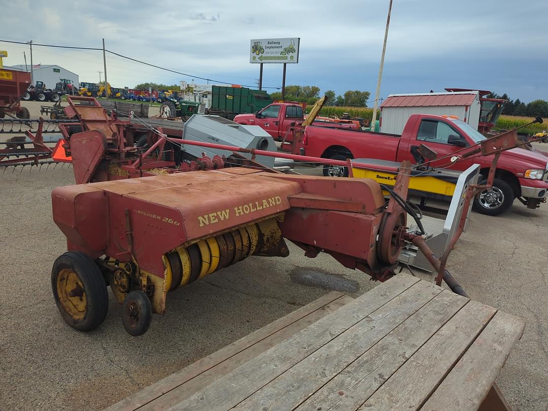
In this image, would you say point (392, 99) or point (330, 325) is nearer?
point (330, 325)

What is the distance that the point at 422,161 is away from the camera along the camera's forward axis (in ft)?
24.8

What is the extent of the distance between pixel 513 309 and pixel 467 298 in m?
2.16

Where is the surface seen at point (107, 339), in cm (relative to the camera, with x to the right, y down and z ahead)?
(-131, 106, 317)

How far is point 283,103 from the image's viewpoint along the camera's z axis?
16.0m

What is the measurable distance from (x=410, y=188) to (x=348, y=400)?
6.73 meters

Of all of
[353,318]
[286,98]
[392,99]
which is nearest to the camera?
[353,318]

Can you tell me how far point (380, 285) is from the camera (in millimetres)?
2576

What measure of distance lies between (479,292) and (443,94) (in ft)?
41.8

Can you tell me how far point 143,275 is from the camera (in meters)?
2.79

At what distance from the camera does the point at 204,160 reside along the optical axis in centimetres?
436

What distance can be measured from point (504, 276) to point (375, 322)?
3.85 m

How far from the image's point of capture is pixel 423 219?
590cm

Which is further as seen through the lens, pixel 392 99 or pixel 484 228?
pixel 392 99

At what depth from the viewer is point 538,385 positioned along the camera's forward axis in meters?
2.97

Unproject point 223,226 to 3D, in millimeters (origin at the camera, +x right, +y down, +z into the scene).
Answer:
(-340, 142, 2701)

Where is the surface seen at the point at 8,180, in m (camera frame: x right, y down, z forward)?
(-5.55, -0.52, 8.38)

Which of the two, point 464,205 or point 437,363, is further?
point 464,205

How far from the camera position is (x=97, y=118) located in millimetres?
6875

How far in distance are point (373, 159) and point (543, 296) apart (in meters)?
4.63

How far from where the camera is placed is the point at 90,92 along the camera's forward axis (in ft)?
146

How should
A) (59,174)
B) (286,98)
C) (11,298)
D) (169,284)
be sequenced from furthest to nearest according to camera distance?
(286,98), (59,174), (11,298), (169,284)

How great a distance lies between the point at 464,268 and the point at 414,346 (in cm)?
386
